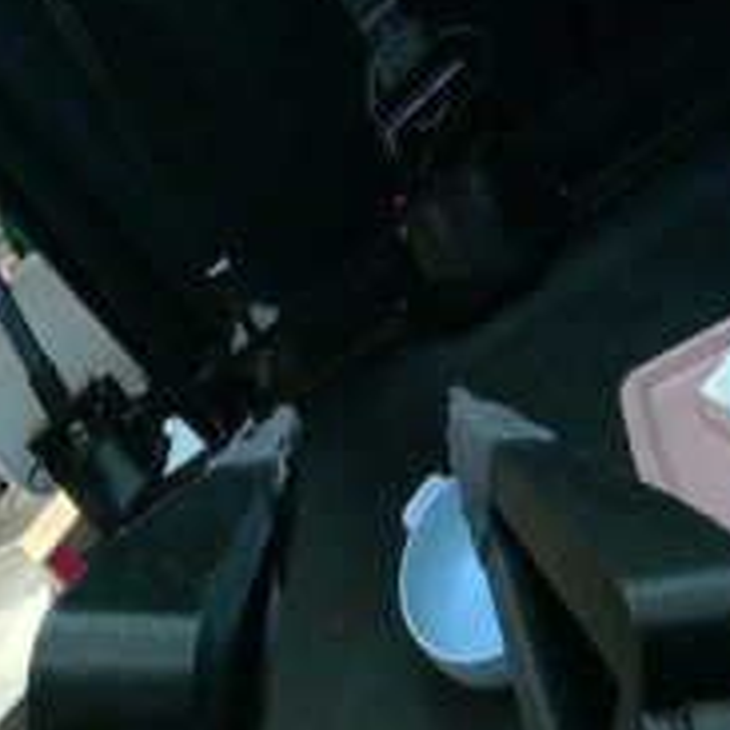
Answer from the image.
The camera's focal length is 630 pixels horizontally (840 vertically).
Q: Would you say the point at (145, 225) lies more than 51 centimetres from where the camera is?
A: yes
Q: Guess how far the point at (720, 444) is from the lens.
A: about 40.9 centimetres
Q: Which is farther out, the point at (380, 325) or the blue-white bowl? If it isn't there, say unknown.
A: the point at (380, 325)
